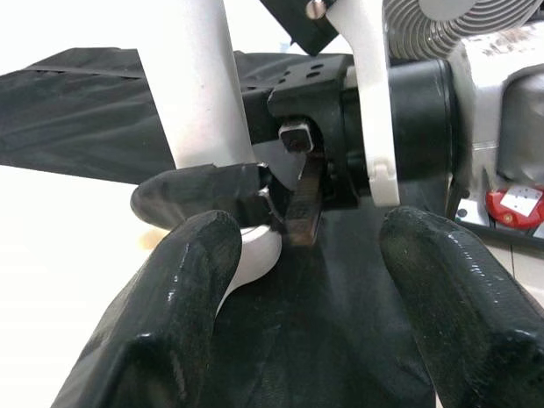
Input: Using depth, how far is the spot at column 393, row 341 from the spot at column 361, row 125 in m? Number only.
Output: 0.109
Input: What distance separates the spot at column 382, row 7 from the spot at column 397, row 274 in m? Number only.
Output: 0.074
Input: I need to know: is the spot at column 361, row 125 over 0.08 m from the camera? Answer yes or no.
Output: Yes
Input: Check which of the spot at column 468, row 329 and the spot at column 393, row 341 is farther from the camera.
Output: spot at column 393, row 341
